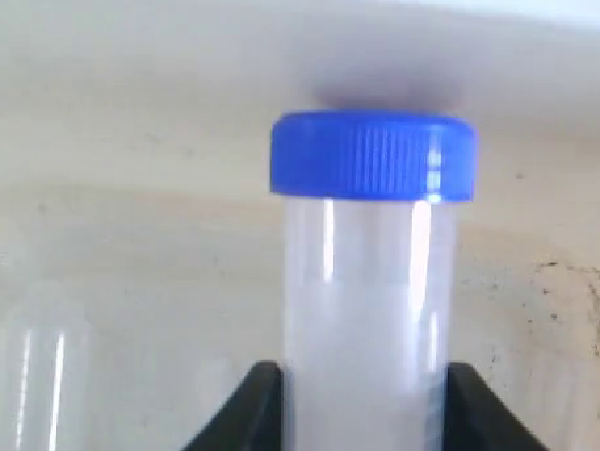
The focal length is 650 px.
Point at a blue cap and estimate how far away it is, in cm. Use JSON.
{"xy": [373, 155], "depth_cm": 8.9}
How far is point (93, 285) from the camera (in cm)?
22.5
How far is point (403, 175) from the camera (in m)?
0.089
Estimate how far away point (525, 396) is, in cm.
22.1
